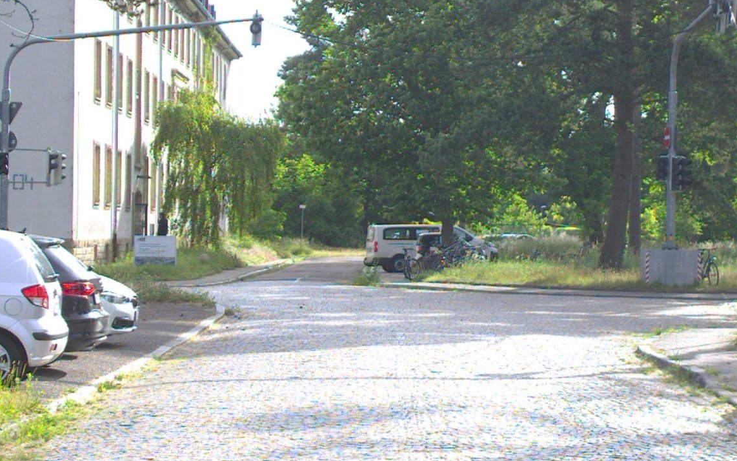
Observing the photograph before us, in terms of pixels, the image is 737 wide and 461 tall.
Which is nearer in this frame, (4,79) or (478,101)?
(4,79)

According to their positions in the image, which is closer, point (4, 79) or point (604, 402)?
point (604, 402)

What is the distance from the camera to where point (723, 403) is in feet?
71.0

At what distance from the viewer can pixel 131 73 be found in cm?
7751

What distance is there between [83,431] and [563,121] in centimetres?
4438

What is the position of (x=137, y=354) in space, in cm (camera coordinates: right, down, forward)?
(-287, 153, 2752)

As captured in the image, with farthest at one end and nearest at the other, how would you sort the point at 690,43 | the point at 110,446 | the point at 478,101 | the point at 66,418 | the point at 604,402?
the point at 478,101 > the point at 690,43 > the point at 604,402 > the point at 66,418 > the point at 110,446

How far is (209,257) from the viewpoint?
7625 centimetres

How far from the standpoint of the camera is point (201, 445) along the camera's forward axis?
16063 mm

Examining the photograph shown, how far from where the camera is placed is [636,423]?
18.6 metres

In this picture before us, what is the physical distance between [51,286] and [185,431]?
327cm

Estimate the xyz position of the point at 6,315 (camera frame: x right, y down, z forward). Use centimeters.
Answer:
(-320, 75, 1957)

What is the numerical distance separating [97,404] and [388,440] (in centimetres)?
472

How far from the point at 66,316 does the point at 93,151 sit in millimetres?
49362

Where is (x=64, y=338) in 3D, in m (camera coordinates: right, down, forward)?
(-2.71, 0.95, 19.72)

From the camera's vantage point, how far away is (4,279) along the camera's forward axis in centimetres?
1970

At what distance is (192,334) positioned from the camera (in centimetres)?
3299

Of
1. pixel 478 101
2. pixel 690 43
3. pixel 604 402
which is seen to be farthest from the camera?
pixel 478 101

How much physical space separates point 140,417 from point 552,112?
43363 millimetres

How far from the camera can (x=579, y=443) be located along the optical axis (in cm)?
1635

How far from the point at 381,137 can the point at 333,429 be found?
60141mm

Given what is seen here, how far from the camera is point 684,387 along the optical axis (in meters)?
23.5

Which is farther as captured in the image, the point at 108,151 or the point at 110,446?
the point at 108,151
